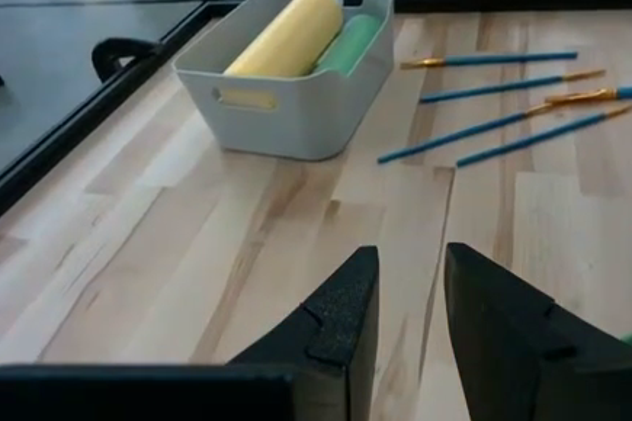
1. Along the gripper's forward direction, how far do the fingertips have left to the thin blue brush @ (599, 118) in cm? Digits only.
28.0
